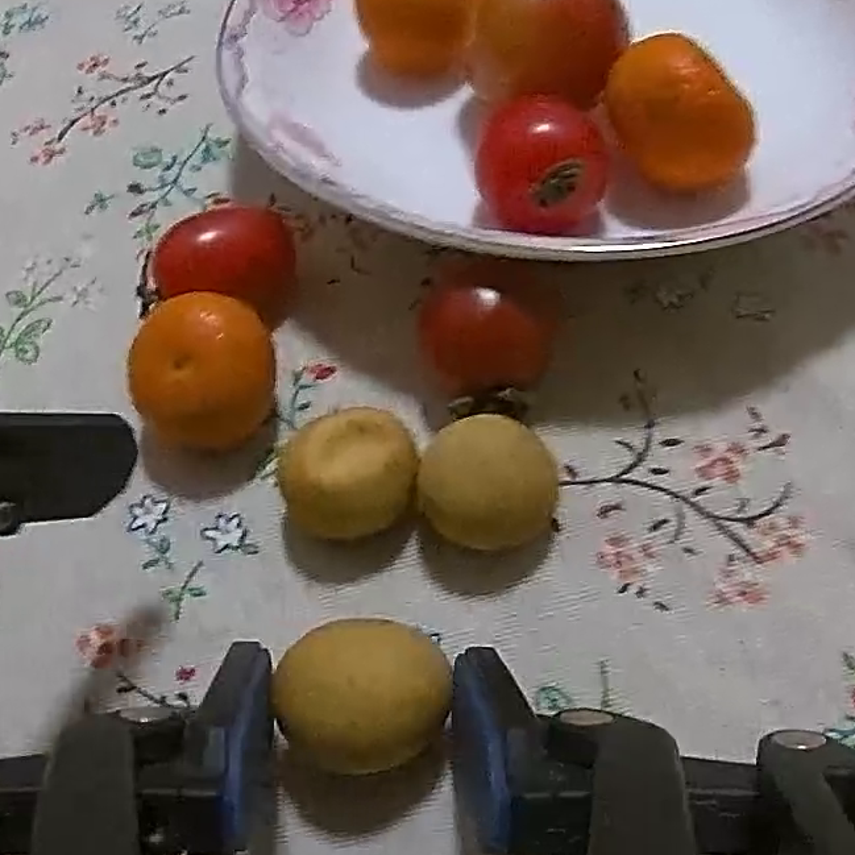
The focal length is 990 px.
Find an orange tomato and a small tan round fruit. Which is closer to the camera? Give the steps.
Orange tomato: pixel (680, 119), depth ≈ 19.4 cm
Small tan round fruit: pixel (358, 689), depth ≈ 13.8 cm
Comparison: 13.8 < 19.4
Closer to the camera: small tan round fruit
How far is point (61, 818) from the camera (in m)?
0.075
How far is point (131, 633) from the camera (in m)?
0.194
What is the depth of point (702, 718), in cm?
16.3
